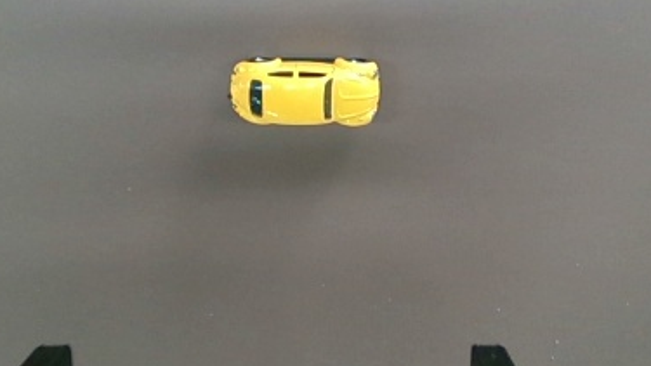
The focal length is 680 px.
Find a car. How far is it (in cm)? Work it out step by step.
Position in the image: (273, 89)
Edge pixels: (230, 91), (379, 91)
Size in the image = 379 - 230 = 149 px
Physical size ≈ 10.5 cm
Distance = focal length × physical size / size in the image = 680 × 10.5 / 149 = 47.9 cm
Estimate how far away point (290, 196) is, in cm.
51.8
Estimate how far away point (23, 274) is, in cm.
53.4
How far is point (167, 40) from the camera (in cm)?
48.3
